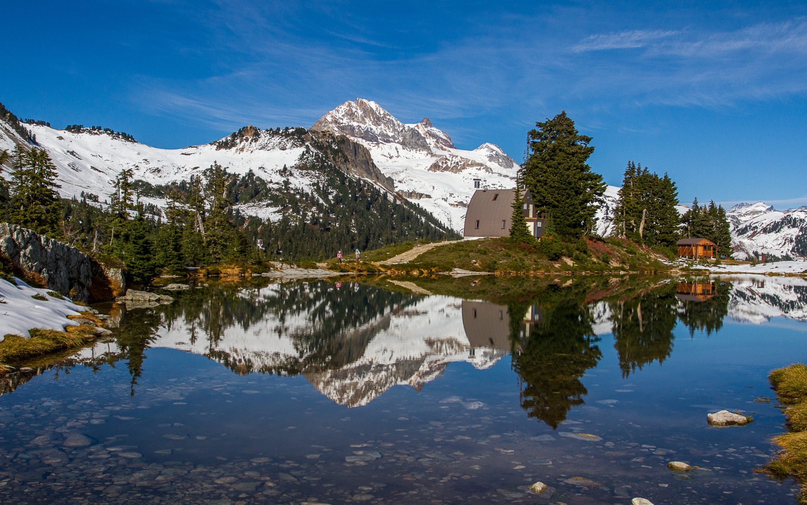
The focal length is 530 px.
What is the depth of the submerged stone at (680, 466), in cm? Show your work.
Edges: (667, 465), (691, 467)
Real size ≈ 36.5 cm
Size in the image = √((691 − 667)² + (467 − 465)²) = 24 px
Distance = focal length × real size / size in the image = 530 × 36.5 / 24 = 806.0 cm
